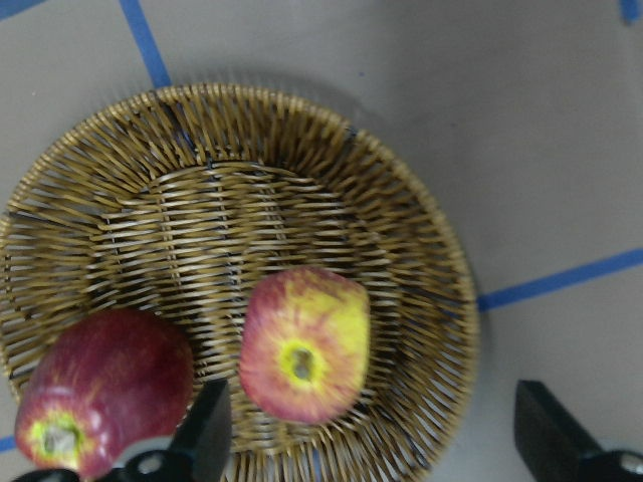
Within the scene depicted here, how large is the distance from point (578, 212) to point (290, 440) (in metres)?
0.219

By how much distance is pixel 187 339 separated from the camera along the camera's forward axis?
27.0cm

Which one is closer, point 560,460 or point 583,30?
point 560,460

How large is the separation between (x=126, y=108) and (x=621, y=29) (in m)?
0.249

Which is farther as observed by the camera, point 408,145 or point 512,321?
point 512,321

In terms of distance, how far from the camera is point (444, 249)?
232 mm

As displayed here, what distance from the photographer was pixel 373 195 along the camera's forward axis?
0.802ft

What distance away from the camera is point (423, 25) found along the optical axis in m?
0.241

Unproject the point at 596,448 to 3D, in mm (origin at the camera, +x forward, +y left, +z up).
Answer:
(101, -58, -45)

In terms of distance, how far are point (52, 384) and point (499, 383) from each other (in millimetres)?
245

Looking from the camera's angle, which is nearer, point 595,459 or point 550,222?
point 595,459

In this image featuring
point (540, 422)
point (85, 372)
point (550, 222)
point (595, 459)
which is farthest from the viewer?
point (550, 222)

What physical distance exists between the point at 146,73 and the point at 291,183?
0.098 metres

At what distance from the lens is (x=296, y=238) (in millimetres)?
269

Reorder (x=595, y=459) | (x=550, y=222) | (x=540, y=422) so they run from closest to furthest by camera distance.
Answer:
(x=595, y=459) < (x=540, y=422) < (x=550, y=222)

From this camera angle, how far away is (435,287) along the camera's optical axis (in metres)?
0.248

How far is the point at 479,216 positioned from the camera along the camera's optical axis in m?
0.265

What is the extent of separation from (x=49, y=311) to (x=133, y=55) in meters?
0.148

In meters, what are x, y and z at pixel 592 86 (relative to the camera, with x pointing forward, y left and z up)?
(0.245, -0.137, 0.080)

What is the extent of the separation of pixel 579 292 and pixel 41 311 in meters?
0.304

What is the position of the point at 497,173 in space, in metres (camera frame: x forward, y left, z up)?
(0.259, -0.092, 0.037)

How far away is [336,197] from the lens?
0.261 metres

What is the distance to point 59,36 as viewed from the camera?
25.2 centimetres
